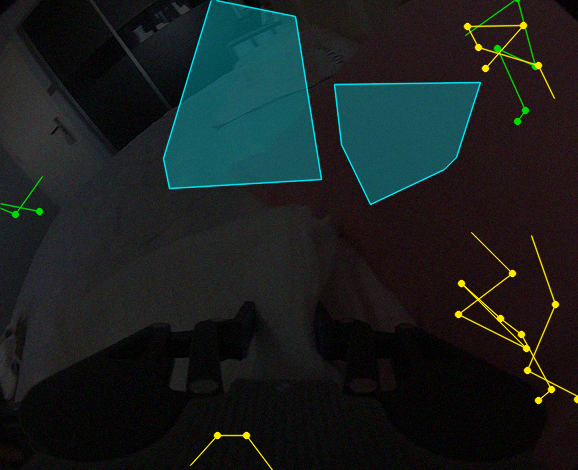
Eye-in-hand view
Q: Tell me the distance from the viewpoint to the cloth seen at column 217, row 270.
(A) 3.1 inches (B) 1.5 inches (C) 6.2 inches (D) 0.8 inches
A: C
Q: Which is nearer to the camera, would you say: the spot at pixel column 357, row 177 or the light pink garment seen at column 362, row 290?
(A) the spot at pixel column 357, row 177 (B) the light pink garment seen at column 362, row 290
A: B
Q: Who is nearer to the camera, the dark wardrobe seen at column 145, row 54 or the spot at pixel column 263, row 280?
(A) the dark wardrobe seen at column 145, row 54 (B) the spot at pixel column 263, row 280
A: B
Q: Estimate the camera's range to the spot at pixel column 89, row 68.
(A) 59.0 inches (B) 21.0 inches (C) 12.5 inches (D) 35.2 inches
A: A
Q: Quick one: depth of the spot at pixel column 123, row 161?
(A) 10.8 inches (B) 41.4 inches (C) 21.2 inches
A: B
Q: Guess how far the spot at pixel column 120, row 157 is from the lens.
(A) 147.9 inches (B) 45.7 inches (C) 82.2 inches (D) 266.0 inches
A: B
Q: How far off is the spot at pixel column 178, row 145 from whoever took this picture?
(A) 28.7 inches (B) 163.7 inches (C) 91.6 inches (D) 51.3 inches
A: A
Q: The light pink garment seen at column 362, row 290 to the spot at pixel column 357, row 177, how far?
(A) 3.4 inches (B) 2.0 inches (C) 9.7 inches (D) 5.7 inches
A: A
